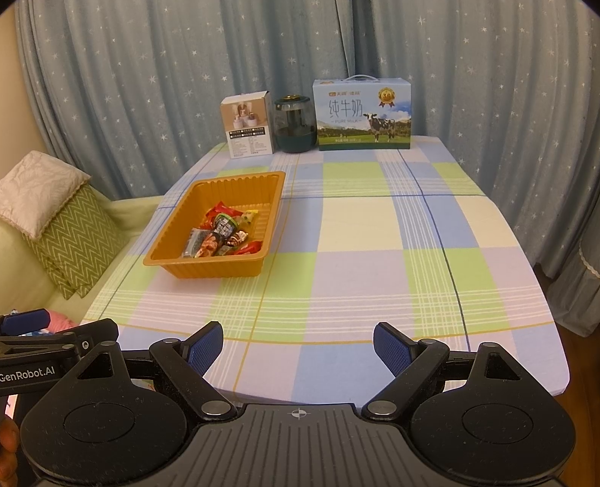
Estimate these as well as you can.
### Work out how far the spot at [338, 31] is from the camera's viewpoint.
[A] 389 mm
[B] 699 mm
[B] 699 mm

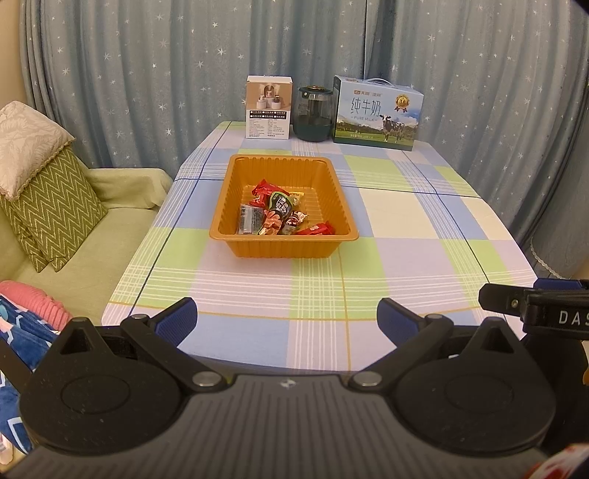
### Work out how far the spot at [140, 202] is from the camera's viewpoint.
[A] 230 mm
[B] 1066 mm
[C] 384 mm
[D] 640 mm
[B] 1066 mm

